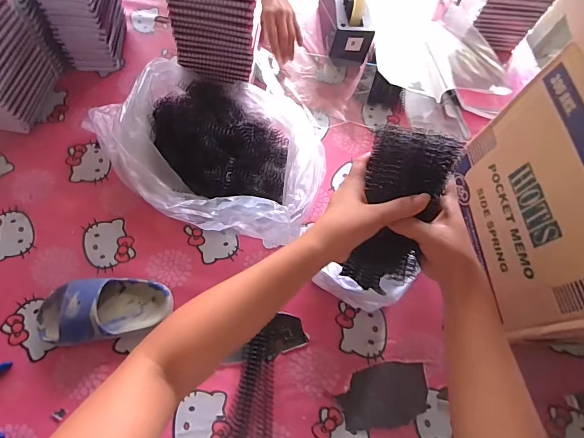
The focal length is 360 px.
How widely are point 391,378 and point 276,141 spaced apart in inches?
16.24

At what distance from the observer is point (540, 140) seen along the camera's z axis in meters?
0.47

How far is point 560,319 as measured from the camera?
455 millimetres

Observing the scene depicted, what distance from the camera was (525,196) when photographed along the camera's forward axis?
0.50 meters

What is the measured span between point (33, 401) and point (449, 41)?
100.3 centimetres

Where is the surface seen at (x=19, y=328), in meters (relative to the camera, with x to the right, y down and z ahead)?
(-0.384, 0.153, 0.485)

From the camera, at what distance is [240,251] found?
57.9 centimetres

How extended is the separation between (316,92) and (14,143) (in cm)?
56.8

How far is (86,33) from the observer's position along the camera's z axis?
0.61m

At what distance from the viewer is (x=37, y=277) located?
0.51 meters

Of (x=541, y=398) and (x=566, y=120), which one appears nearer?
(x=566, y=120)

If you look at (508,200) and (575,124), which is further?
(508,200)

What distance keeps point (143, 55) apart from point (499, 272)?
74.3 centimetres

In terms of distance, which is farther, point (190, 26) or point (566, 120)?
point (190, 26)

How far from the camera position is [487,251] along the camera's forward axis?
569 mm

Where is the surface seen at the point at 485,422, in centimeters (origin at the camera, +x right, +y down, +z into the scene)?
(16.8, 17.9, 35.4)

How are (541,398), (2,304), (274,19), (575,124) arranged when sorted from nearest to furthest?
1. (575,124)
2. (2,304)
3. (541,398)
4. (274,19)

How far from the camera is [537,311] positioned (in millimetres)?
484

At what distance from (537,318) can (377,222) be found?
0.853ft

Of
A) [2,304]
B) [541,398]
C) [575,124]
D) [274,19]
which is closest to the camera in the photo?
[575,124]

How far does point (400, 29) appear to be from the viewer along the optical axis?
82.6cm

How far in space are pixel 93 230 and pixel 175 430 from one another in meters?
0.31

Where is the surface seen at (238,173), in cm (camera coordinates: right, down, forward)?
(-8.7, -7.3, 56.8)
